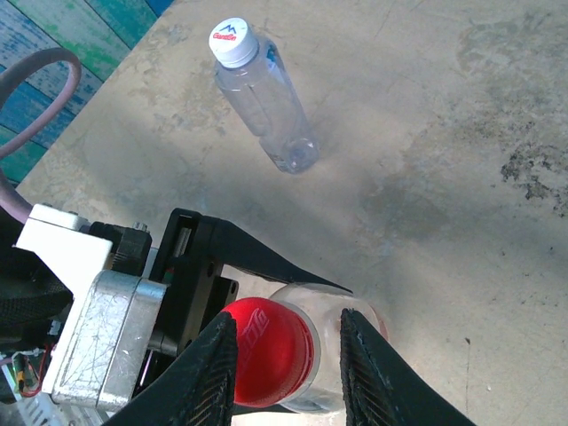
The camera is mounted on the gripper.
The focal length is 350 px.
In 'the bright red cap seen at (267, 351) is ___ the camera than the white cap seen at (233, 40)', which phrase, farther from or closer to, would make the sentence wrong?
farther from
Picture a shutter sliding down over the image from the top. Which gets covered first: the white cap seen at (233, 40) or the bright red cap seen at (267, 351)?
the white cap
